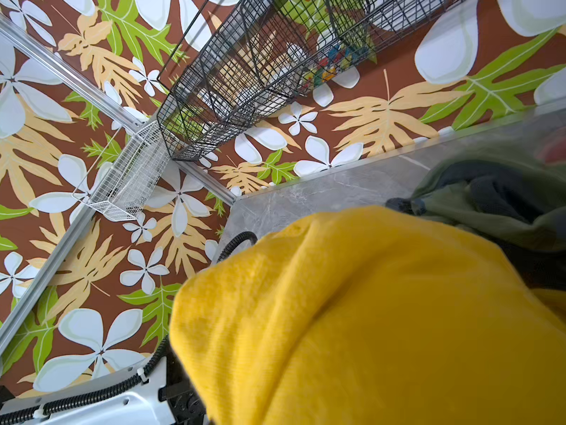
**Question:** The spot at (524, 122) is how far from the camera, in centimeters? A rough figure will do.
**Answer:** 43 centimeters

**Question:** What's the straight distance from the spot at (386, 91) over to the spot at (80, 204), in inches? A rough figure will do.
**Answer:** 32 inches

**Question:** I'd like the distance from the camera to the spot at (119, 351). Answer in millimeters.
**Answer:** 660 millimeters

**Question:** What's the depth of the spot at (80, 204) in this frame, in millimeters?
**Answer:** 627 millimeters

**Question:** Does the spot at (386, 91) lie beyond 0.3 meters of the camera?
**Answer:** Yes

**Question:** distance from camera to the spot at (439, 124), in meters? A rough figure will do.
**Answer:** 0.51 meters

